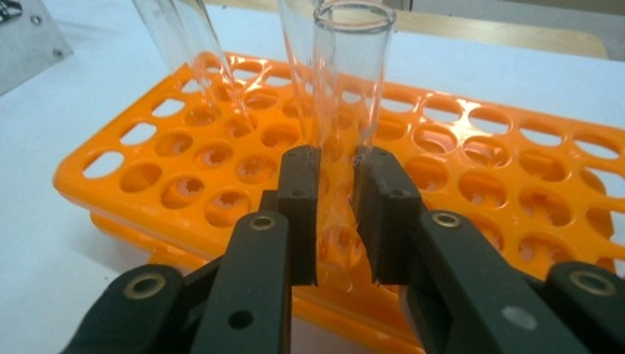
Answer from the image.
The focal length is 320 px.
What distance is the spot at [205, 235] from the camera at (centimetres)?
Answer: 11.8
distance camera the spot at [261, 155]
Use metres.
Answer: 0.143
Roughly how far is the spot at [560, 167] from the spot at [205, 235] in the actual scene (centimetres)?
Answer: 14.7
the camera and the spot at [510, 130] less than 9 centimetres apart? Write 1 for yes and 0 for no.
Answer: 0
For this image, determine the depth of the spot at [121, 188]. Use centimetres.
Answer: 13.5
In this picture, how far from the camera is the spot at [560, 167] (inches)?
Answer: 5.3
